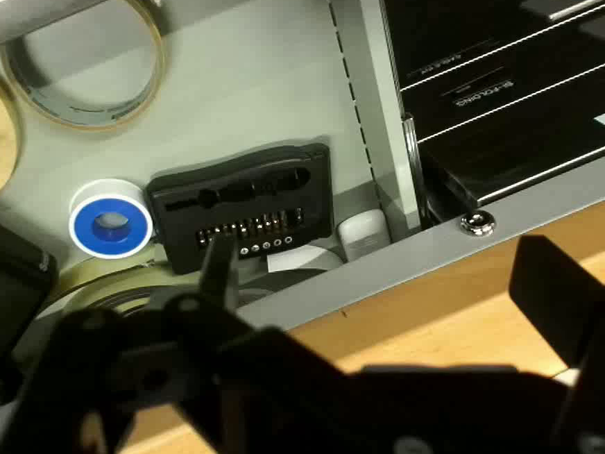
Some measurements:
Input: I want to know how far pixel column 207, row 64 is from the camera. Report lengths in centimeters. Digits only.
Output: 31.2
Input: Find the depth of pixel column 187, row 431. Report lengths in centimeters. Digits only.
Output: 28.6
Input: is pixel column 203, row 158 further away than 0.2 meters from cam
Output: Yes.
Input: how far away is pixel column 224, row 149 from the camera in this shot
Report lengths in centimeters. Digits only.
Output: 34.6
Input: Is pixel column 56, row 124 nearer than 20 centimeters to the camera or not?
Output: No.
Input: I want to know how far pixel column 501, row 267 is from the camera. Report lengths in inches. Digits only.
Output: 12.2
